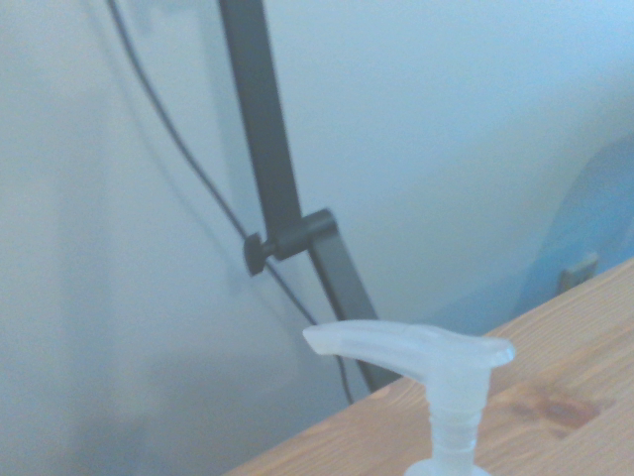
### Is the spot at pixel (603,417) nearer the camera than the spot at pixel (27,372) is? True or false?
True

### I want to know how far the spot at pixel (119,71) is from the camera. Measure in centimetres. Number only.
41.8

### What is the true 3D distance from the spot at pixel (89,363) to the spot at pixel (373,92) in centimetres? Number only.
34.6

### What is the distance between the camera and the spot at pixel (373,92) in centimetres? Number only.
53.3

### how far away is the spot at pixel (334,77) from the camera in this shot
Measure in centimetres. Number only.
50.5

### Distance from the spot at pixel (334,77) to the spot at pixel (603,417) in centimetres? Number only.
32.5

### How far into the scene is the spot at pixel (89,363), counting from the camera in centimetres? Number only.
53.0

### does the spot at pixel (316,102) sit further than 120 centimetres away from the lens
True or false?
False

